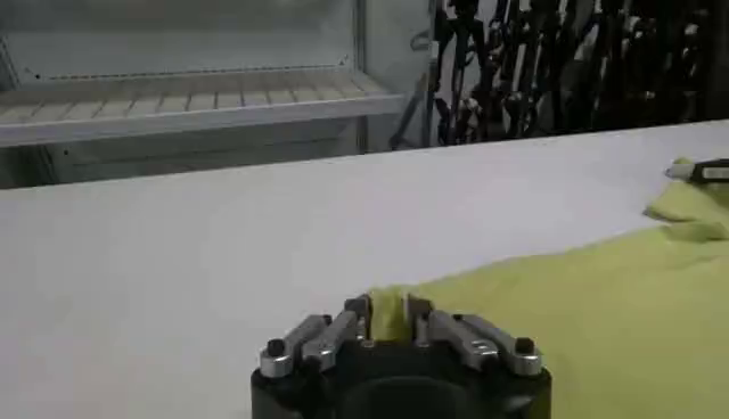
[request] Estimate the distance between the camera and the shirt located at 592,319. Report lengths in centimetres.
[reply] 22.7
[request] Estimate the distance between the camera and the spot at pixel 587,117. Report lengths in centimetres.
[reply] 124.2
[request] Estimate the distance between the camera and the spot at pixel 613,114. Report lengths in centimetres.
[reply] 120.8
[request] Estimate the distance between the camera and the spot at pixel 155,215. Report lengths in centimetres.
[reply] 31.8
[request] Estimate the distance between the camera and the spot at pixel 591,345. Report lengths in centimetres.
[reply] 21.0
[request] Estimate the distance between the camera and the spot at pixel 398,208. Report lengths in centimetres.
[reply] 33.6
